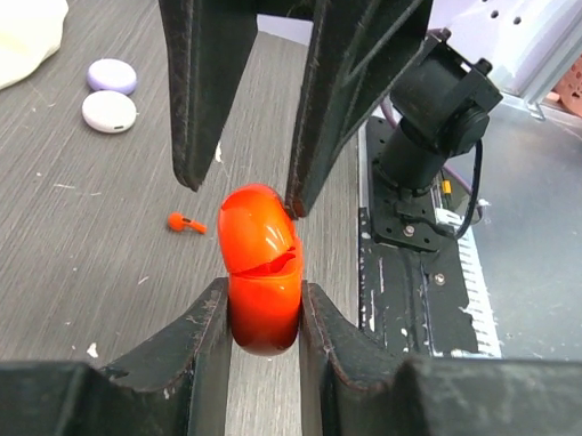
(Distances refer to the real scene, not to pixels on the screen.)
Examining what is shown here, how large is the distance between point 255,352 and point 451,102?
12.84 inches

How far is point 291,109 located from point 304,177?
43.1cm

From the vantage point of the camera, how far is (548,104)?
2.474 ft

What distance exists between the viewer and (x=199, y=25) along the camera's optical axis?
0.121 meters

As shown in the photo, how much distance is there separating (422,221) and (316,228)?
0.114 meters

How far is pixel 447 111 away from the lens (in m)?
0.387

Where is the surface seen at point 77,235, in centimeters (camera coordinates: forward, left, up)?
(34.1, 16.8, -1.4)

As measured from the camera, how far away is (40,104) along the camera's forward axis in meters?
0.423

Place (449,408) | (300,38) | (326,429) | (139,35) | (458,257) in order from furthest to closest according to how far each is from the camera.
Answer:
(300,38)
(139,35)
(458,257)
(326,429)
(449,408)

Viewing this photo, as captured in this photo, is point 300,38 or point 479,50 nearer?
point 479,50

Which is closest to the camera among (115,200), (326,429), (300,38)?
(326,429)

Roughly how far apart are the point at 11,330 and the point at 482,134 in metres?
0.407

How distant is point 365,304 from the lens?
381mm

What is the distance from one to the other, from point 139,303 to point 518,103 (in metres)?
0.667

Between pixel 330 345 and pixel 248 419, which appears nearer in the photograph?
pixel 330 345

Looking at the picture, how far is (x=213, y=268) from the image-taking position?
0.360 meters

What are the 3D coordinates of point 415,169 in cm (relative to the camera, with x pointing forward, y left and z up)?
(45.9, -12.5, 4.8)

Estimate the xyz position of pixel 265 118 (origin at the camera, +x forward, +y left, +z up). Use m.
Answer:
(0.513, 0.030, 0.113)

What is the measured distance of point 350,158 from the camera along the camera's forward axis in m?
0.510

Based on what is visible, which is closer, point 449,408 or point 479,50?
point 449,408

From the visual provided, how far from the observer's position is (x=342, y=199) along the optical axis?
1.514ft

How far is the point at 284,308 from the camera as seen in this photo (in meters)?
0.118

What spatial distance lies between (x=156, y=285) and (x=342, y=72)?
262mm
